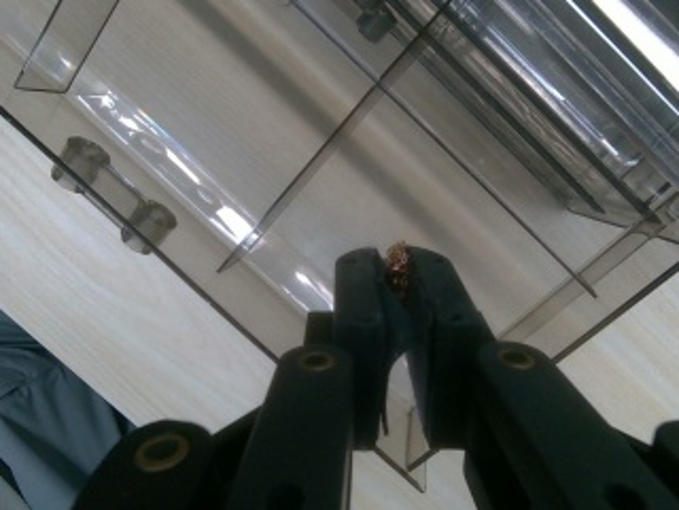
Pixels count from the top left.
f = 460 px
* **the spot at (285, 404)-to-spot at (47, 426) depth gap (inches):** 9.4
* **distance from camera to the spot at (300, 143) (inches):** 7.8
* **straight-line distance the spot at (455, 296) to the spot at (325, 39) (inches):** 5.5
* **the spot at (455, 296) range from camera (inches):** 3.4
* **est. distance the spot at (285, 404) to the spot at (300, 143) (inches):** 6.0
